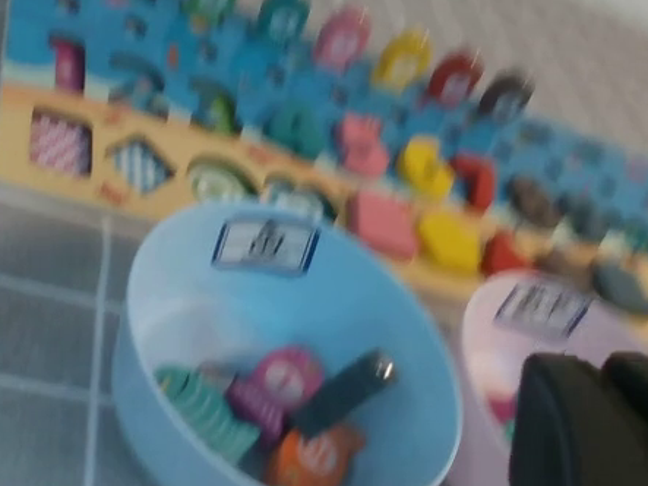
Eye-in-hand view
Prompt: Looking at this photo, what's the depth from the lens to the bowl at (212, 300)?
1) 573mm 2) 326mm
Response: 2)

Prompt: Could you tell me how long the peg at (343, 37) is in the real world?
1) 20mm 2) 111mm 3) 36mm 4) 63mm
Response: 3)

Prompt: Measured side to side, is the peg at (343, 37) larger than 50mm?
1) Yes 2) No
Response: 2)

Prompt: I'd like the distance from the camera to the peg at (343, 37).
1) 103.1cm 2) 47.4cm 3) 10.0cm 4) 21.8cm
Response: 2)

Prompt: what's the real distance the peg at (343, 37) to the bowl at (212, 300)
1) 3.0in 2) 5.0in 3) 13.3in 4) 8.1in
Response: 4)

